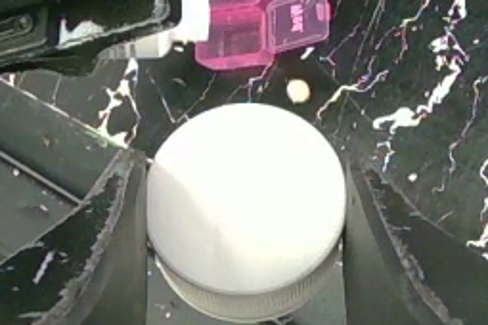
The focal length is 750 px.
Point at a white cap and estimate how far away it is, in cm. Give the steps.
Position in the image: (247, 192)
Edges: (246, 104), (246, 320)
Span in pixels = 320 - 104 = 216 px
Actual span ≈ 3.9 cm
Depth = focal length · actual span / span in pixels = 750 · 3.9 / 216 = 13.5 cm
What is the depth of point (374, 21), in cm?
39.2
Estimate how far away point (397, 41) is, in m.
0.384
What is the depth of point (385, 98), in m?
0.379
